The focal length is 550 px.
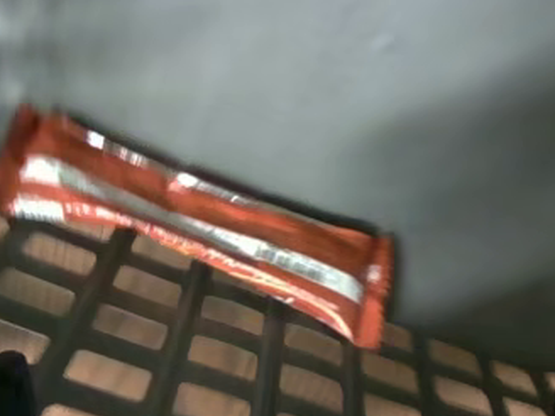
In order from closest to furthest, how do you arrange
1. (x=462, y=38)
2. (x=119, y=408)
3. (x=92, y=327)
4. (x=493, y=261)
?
(x=119, y=408) → (x=92, y=327) → (x=462, y=38) → (x=493, y=261)

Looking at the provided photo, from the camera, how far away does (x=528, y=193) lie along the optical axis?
0.812ft

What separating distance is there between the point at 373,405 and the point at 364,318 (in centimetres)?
3.7

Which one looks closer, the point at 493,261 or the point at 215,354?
the point at 215,354

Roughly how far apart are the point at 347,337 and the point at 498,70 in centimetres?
13.0

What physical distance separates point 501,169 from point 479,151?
0.046 feet

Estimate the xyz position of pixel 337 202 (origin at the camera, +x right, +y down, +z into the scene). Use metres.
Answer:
(0.028, -0.003, 0.252)

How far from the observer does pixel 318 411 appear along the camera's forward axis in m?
0.206

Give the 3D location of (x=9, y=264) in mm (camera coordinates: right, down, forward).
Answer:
(-99, 21, 206)

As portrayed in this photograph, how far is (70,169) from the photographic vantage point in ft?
0.727

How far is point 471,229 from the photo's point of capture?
0.256 metres

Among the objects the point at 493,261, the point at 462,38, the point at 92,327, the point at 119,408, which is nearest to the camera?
the point at 119,408

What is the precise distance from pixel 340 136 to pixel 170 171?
7.7 cm

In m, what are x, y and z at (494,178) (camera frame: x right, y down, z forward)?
(0.098, -0.013, 0.245)

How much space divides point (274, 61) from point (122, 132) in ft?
0.243

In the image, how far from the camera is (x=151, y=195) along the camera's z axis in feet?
0.753

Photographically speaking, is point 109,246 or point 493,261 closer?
point 109,246

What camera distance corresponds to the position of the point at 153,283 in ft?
0.741

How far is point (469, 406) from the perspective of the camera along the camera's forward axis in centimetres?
23.9

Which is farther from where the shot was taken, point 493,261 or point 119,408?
point 493,261

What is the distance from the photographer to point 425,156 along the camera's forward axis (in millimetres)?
241

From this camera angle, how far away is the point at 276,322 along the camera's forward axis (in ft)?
0.767

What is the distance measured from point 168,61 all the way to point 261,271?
3.74 inches
